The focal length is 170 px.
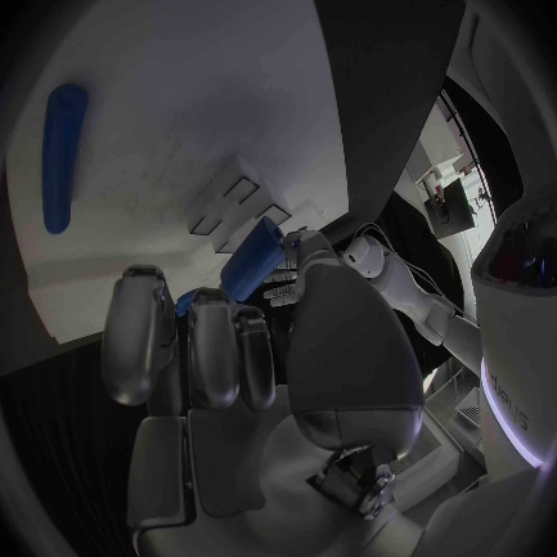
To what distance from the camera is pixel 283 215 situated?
0.499 feet

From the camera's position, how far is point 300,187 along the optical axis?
0.546ft

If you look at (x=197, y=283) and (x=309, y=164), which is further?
(x=197, y=283)

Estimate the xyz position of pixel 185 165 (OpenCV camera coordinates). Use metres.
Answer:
(-0.052, -0.051, 0.082)

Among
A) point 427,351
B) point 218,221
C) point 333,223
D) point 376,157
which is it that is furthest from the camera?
point 427,351

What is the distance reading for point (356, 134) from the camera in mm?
123

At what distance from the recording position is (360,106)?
3.73 inches

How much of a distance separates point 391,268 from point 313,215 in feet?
0.991

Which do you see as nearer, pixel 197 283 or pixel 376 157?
pixel 376 157

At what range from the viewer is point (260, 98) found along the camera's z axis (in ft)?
0.225

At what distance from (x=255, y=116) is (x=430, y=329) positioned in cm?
59.3

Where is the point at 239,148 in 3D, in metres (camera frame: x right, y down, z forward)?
(-0.023, -0.063, 0.092)

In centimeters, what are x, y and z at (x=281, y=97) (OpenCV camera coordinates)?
(0.2, -7.6, 7.2)

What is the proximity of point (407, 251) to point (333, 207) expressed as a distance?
115.0cm

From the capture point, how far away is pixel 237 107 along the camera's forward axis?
6.8cm

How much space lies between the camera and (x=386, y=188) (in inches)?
11.64

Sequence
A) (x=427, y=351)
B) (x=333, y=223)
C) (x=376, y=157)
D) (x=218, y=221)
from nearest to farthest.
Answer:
(x=218, y=221)
(x=376, y=157)
(x=333, y=223)
(x=427, y=351)

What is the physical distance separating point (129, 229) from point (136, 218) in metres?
0.013

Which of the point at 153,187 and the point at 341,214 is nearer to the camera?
the point at 153,187

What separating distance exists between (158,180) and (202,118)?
3.8 cm

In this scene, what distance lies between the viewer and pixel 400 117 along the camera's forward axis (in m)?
0.115

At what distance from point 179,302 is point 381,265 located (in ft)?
1.562

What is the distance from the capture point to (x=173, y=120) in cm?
5.6
